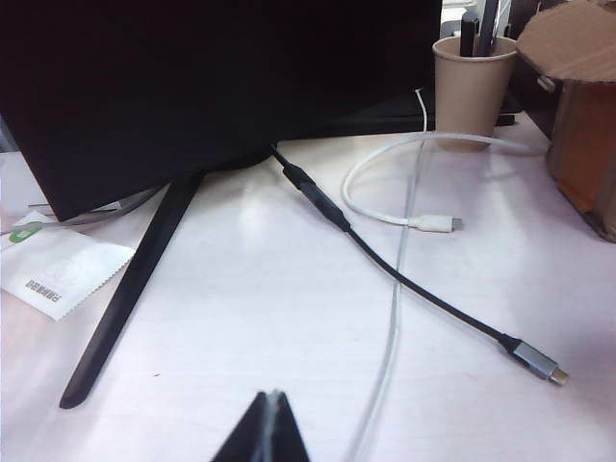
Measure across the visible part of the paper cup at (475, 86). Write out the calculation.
Actual size ≈ 6.2 cm
Edge pixels: (435, 86), (506, 86)
Size in the image = 506 - 435 = 71 px
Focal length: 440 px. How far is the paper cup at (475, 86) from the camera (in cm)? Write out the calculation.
Distance from the camera = focal length × actual size / size in the image = 440 × 6.2 / 71 = 38.4 cm
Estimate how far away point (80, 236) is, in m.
0.352
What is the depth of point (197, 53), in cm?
29.8
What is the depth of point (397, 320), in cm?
26.8
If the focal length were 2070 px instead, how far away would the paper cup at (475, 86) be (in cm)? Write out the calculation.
Distance from the camera = focal length × actual size / size in the image = 2070 × 6.2 / 71 = 180.8 cm
